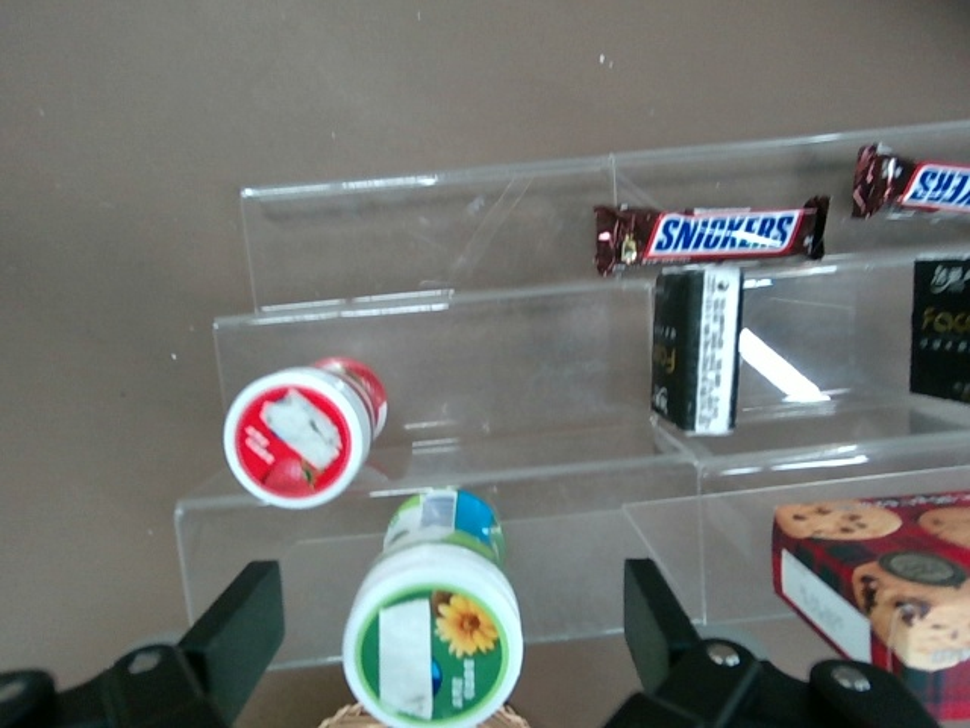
**Question:** What is the up/down distance the TCP must travel in the tool frame to align with the green gum at (435, 622)?
**Answer:** That's 1.0 inches down, gripper frame.

**Question:** How much distance separates the camera from the green gum at (435, 622)?
**Answer:** Depth: 6.8 inches.

**Question:** gripper axis vs the red-lidded bottle at (300, 436): inside 1.2 inches? True or false?
**Answer:** false

**Question:** The red-lidded bottle at (300, 436): how far in front of the fingers, along the direction the hand points?
**Answer:** 2.9 inches forward.

